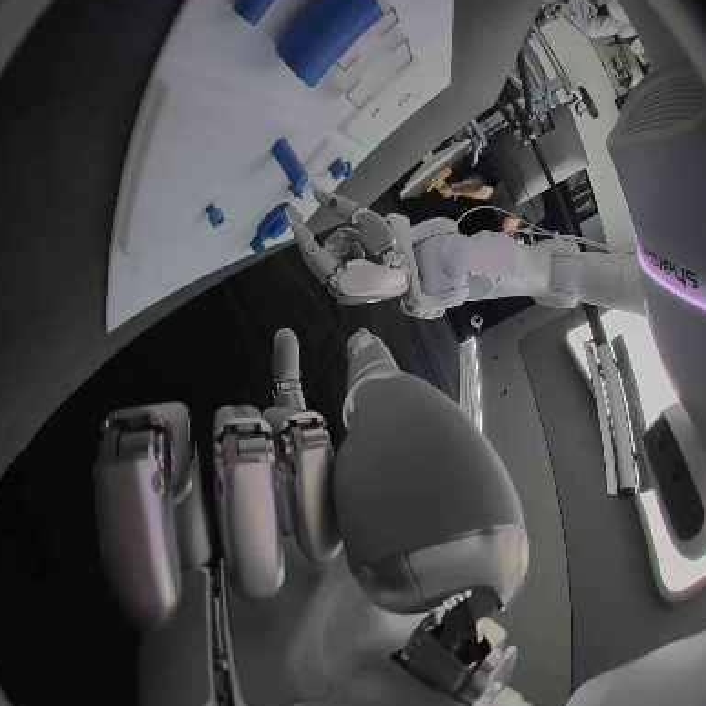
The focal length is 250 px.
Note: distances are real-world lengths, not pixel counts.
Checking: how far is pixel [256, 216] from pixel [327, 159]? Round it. 11 centimetres
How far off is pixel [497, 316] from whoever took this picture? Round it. 266 centimetres
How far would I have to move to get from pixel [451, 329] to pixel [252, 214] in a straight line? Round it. 279 centimetres
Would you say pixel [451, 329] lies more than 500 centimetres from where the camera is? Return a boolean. False
